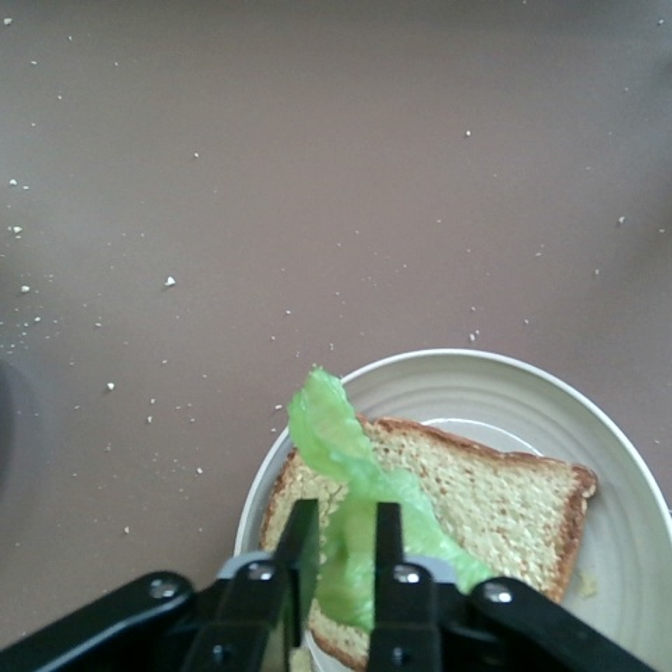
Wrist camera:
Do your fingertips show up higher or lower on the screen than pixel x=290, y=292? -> The fingertips are lower in the frame.
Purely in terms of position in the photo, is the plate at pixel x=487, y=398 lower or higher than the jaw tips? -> In the photo, the plate at pixel x=487, y=398 appears higher than the jaw tips.
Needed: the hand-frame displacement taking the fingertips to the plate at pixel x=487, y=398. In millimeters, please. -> 62 mm right, 19 mm up and 102 mm forward, relative to the hand.
